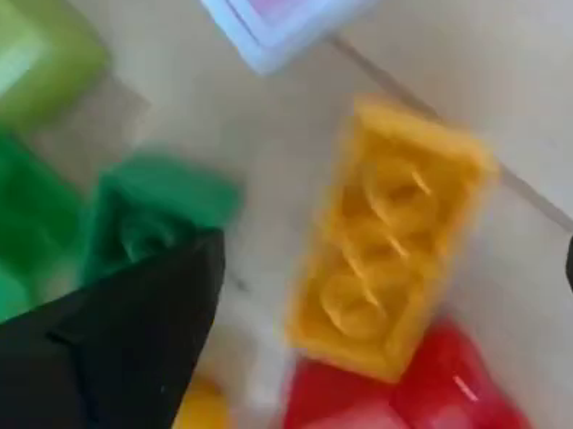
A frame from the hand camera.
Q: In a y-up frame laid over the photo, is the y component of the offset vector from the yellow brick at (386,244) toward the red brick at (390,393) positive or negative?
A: negative
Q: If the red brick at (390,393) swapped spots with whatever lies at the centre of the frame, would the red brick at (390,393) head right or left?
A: left
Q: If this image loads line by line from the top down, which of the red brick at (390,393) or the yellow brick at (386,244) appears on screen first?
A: the yellow brick
